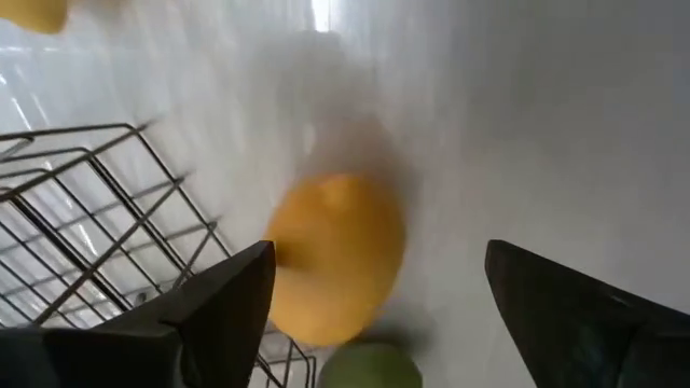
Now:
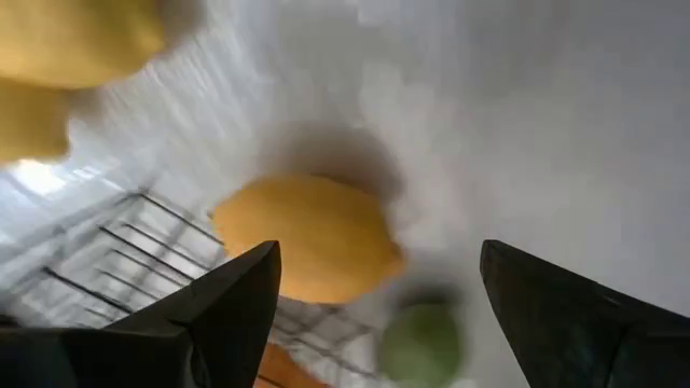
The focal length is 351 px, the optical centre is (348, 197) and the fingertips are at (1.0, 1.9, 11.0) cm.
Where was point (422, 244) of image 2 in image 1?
[406, 286]
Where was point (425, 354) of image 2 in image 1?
[376, 387]
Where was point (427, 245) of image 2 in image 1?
[410, 288]
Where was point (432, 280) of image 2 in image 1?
[403, 324]
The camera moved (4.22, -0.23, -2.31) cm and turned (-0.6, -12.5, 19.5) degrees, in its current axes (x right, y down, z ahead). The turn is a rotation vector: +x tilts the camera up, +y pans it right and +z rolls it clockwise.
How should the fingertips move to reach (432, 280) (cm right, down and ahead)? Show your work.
Match in image 1: (403, 324)
Lens distortion: small
With the camera's turn undone = (403, 324) rotated by (0.6, 12.5, -19.5) degrees = (527, 288)
Shift in x = 527 − 432 = 95 px
Pixels from centre = 527 − 348 = 179 px
Depth = (focal length × move right − pixels from centre × move ahead) ÷ shift = (351 × 4.22 − 179 × (-2.31)) ÷ 95 = (1481.22 − (-413.49)) ÷ 95 = 1894.71 ÷ 95 = 19.9 cm
Right of the camera = (x − centre x) × depth ÷ focal length = (432 − 348) × 19.9 ÷ 351 = 4.8 cm
Down from the camera = (y − centre y) × depth ÷ focal length = (280 − 197) × 19.9 ÷ 351 = 4.7 cm
Offset = (right, down, depth) − fingertips = (4.8, 4.7, 19.9) − (1.0, 1.9, 11.0) = (3.8, 2.8, 8.9) cm
Would the fingertips close on that exact spot? no
